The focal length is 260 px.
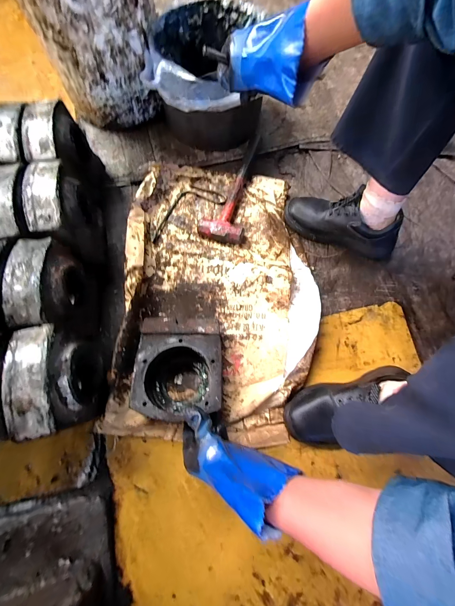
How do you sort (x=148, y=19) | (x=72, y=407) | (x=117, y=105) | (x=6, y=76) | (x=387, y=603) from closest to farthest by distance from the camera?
1. (x=387, y=603)
2. (x=72, y=407)
3. (x=148, y=19)
4. (x=117, y=105)
5. (x=6, y=76)

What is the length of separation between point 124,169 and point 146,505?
2.530 feet

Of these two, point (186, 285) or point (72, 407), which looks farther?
point (186, 285)

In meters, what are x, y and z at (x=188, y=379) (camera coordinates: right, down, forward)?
(-0.082, 0.163, 0.546)

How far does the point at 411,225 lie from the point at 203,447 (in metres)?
0.721

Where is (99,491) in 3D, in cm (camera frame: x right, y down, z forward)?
(-22.5, 33.3, 45.3)

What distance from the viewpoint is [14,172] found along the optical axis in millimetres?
473

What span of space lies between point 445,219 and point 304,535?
79.0 cm

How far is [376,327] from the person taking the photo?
578 mm

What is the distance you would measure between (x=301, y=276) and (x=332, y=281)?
7.9 cm

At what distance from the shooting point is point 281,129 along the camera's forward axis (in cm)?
73.6

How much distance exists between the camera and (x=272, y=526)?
1.013ft

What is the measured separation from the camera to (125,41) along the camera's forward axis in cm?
54.9

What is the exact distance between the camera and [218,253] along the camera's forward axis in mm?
615

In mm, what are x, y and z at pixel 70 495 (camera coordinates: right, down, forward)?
(-272, 335, 445)

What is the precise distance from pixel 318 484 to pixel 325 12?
55.9 centimetres

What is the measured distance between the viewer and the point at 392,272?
2.048 ft

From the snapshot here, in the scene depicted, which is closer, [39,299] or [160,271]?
[39,299]

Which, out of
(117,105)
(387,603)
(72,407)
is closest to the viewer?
(387,603)

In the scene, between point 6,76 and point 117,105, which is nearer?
point 117,105

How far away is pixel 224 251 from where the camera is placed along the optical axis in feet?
2.034

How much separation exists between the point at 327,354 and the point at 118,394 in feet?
1.433

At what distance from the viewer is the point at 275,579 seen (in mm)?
467
